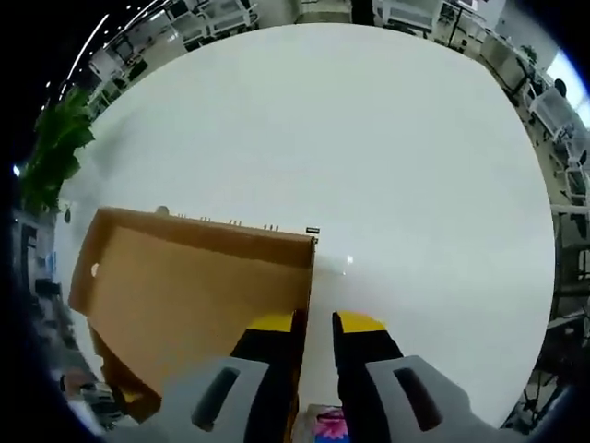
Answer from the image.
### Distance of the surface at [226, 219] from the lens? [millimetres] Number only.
203

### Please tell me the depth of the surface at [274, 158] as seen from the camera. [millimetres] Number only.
214

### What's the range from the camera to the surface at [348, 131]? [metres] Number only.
0.214

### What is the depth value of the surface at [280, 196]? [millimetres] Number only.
203

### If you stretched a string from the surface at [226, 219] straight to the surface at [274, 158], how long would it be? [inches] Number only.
3.5

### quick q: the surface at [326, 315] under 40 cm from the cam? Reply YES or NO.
YES.

